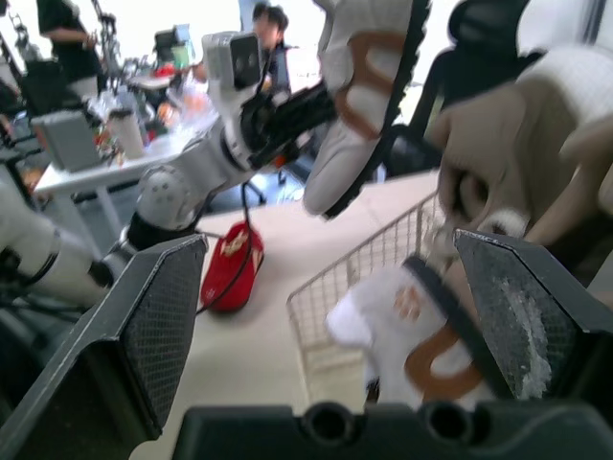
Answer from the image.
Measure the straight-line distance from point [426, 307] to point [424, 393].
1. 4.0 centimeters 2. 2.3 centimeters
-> 1
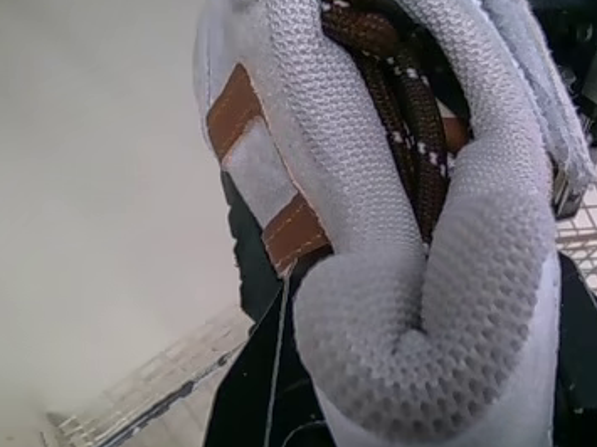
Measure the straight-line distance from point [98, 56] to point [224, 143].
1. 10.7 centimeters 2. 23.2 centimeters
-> 2
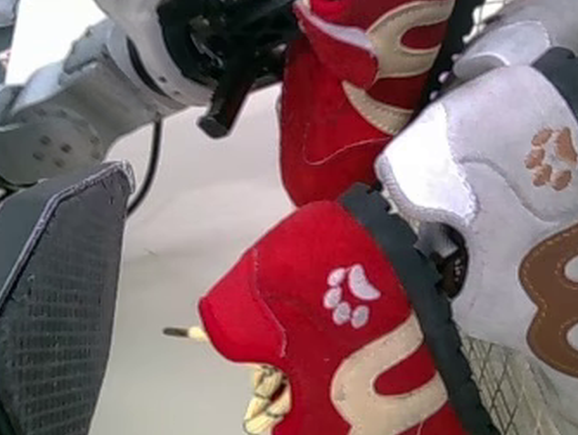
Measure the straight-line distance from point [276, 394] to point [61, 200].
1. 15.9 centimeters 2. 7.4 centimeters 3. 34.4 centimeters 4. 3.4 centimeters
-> 1
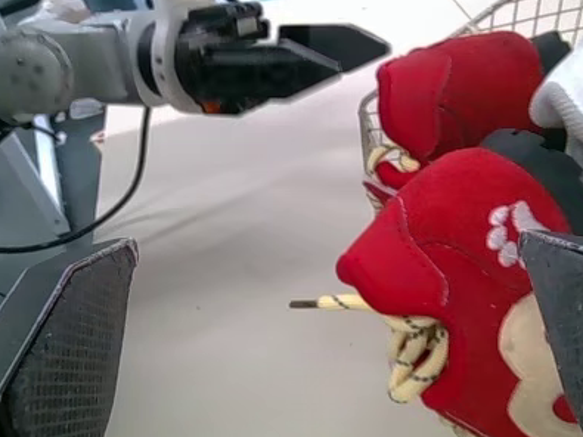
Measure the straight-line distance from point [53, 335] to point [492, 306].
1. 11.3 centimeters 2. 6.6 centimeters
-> 1
